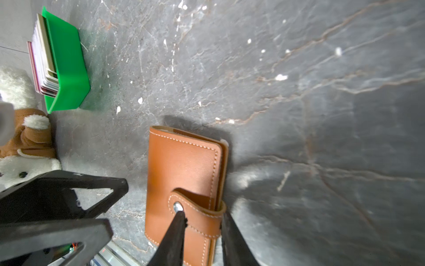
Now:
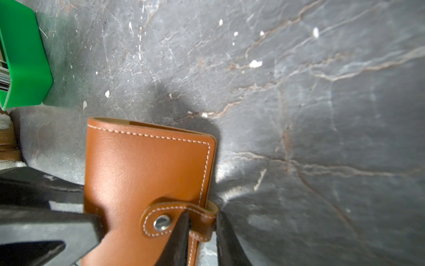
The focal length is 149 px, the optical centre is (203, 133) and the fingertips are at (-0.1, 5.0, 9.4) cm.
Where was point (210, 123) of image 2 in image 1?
[236, 128]
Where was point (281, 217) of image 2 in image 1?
[304, 216]
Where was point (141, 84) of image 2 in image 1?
[173, 93]
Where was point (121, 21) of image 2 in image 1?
[156, 38]
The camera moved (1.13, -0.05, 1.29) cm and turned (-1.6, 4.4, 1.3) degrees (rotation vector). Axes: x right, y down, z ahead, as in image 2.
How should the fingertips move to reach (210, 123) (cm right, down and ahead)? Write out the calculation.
Match in image 1: (236, 128)
Lens distortion: small
With the camera's turn undone = (236, 128) rotated by (1.6, -4.4, -1.3) degrees = (224, 123)
Disparity in x = 224 - 210 = 14 px
Pixels from centre = 224 - 203 = 21 px
Depth = (focal length · move right - pixels from centre · move ahead) / disparity = (149 · 1.13 - 21 · 1.29) / 14 = (168.37 - 27.09) / 14 = 141.28 / 14 = 10.1 cm
Right of the camera = (x - centre x) · depth / focal length = (210 - 203) · 10.1 / 149 = 0.5 cm
Down from the camera = (y - centre y) · depth / focal length = (123 - 133) · 10.1 / 149 = -0.7 cm
From the fingertips = (right, down, depth) - fingertips = (0.5, -0.7, 10.1) - (-0.1, 5.0, 9.4) = (0.6, -5.7, 0.7) cm
Between the fingers? no
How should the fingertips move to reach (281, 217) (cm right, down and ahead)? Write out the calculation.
Match in image 1: (304, 216)
Lens distortion: small
With the camera's turn undone = (304, 216) rotated by (1.6, -4.4, -1.3) degrees = (288, 205)
Disparity in y = 205 - 217 = -12 px
Pixels from centre = 205 - 133 = 72 px
Depth = (focal length · move down - pixels from centre · move ahead) / disparity = (149 · (-0.05) - 72 · 1.29) / (-12) = (-7.45 - 92.88) / (-12) = -100.33 / (-12) = 8.4 cm
Right of the camera ≈ 4.4 cm
Down from the camera ≈ 4.4 cm
From the fingertips = (right, down, depth) - fingertips = (4.4, 4.4, 8.4) - (-0.1, 5.0, 9.4) = (4.5, -0.6, -1.0) cm
Between the fingers? maybe
